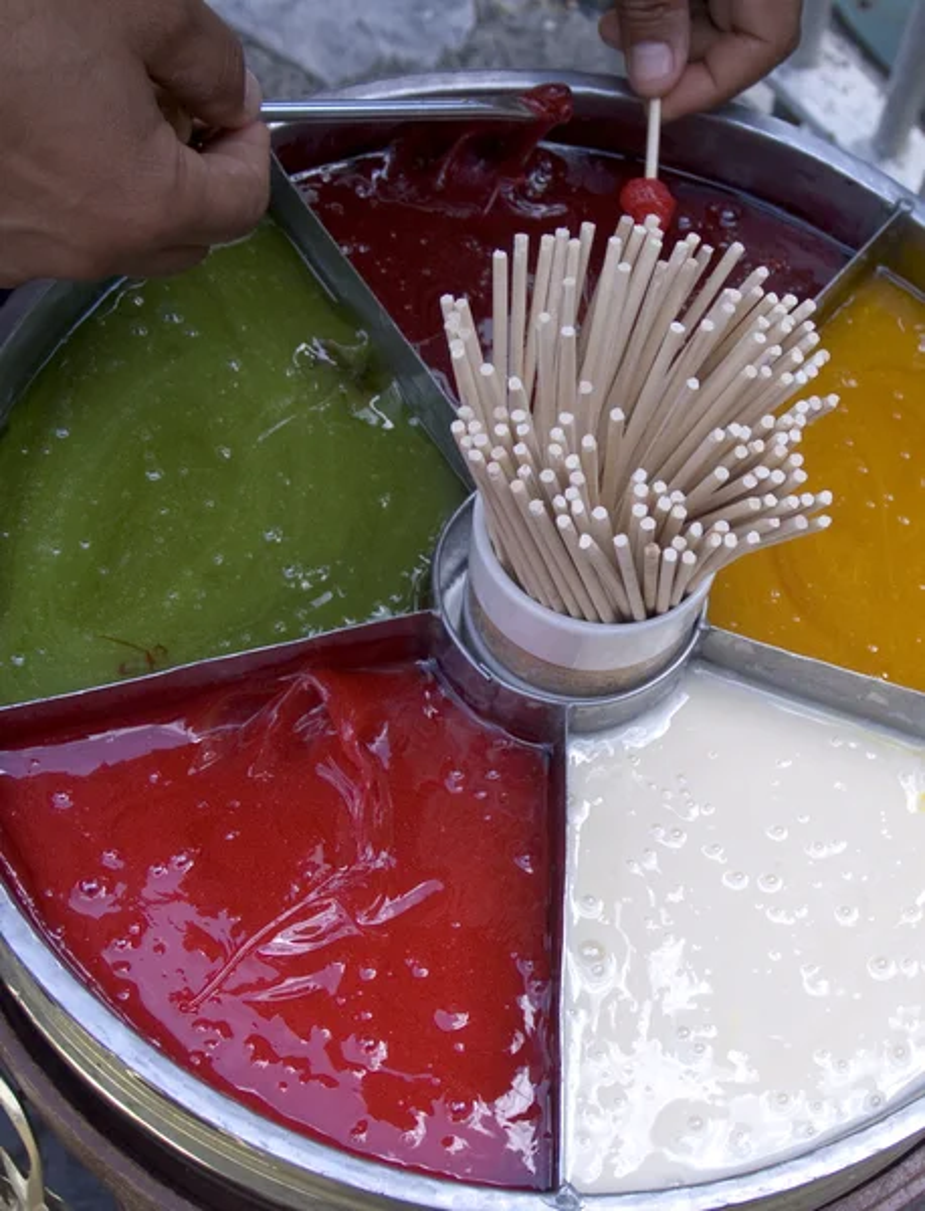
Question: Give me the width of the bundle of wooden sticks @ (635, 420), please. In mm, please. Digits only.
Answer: 115

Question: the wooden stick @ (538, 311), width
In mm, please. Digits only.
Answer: 4

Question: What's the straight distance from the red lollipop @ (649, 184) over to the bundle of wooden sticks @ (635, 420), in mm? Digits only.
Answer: 188

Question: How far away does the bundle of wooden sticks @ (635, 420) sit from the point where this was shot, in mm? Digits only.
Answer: 620

